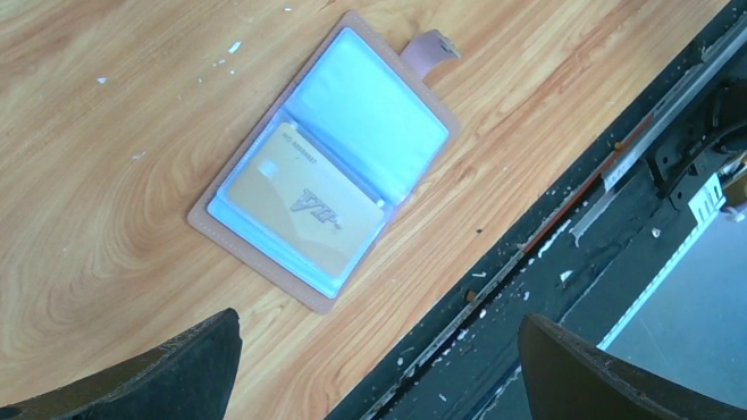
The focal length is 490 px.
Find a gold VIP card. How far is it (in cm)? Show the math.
Pixel: (292, 191)
Edges: (253, 156), (360, 246)
Span in pixels = √((360 - 253)² + (246 - 156)²) = 140 px
Physical span ≈ 8.4 cm
Depth = focal length · physical span / span in pixels = 490 · 8.4 / 140 = 29.4 cm
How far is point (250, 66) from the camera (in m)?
0.27
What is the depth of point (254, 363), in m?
0.31
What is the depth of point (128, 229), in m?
0.26
